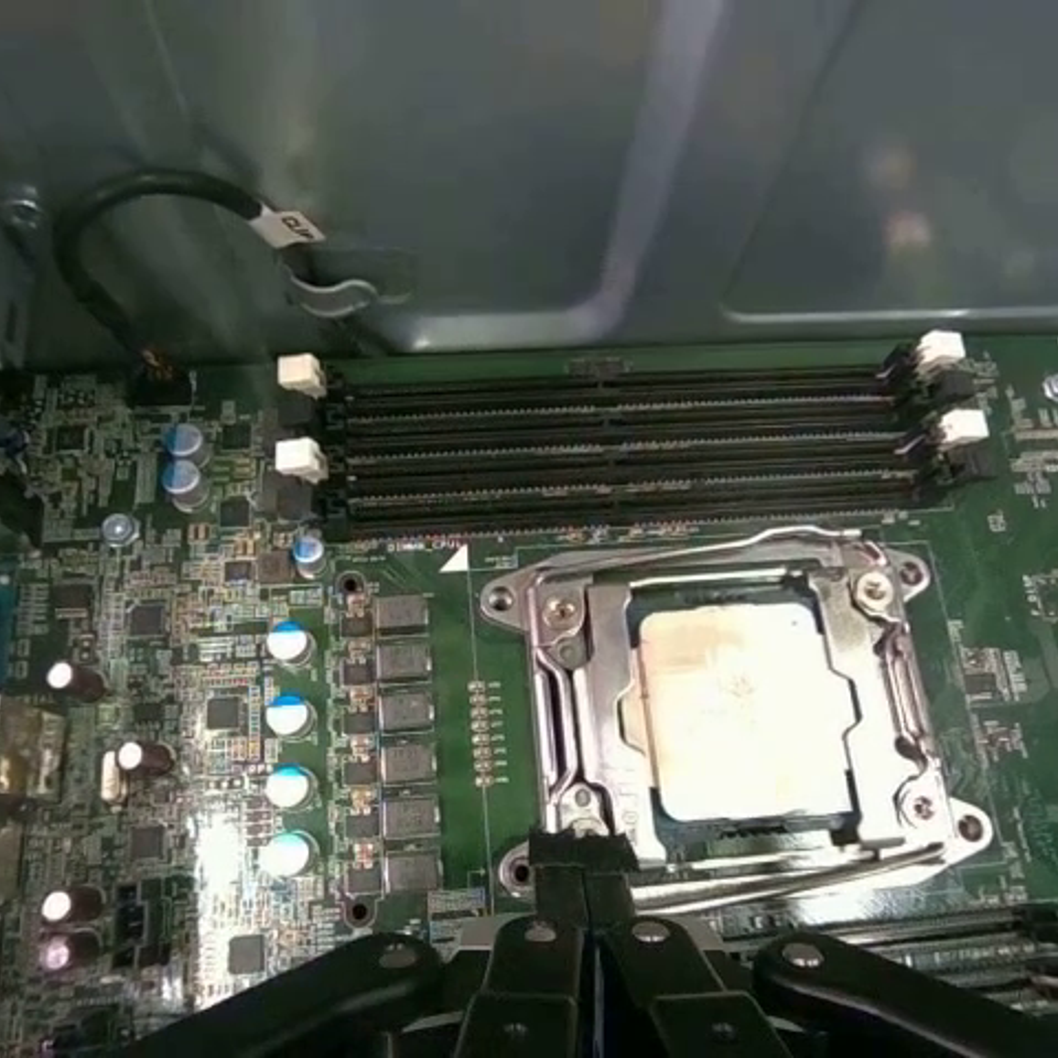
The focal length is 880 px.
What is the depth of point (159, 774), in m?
0.176
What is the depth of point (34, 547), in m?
0.189
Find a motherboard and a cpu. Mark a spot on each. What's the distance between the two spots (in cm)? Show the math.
Motherboard: at (157, 640), depth ≈ 18.6 cm
Cpu: at (739, 702), depth ≈ 18.2 cm
Offset in the image plane ≈ 12.4 cm
Depth offset = 18.6 - 18.2 = 0.4 cm
Straight-line distance = sqrt(offset in the image plane^2 + depth offset^2) = sqrt(12.4^2 + 0.4^2) = 12.4 cm
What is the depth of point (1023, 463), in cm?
21.5
